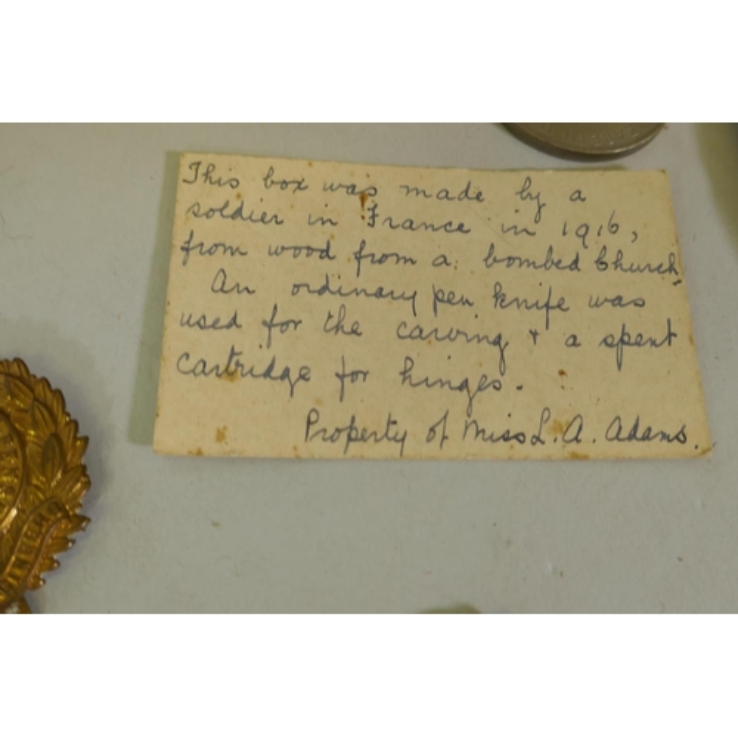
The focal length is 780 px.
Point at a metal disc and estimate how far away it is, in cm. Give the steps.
Position in the image: (586, 138)
Edges: (505, 124), (653, 138)
Span in pixels = √((653 - 505)² + (138 - 124)²) = 149 px
Physical span ≈ 2.8 cm
Distance from the camera = focal length · physical span / span in pixels = 780 · 2.8 / 149 = 14.7 cm
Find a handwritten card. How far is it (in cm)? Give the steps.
Position in the image: (424, 313)
Edges: (167, 304), (690, 326)
Span in pixels = √((690 - 167)² + (326 - 304)²) = 523 px
Physical span ≈ 9.3 cm
Distance from the camera = focal length · physical span / span in pixels = 780 · 9.3 / 523 = 13.9 cm
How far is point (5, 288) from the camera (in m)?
0.140
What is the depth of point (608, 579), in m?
0.130
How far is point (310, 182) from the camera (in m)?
0.144
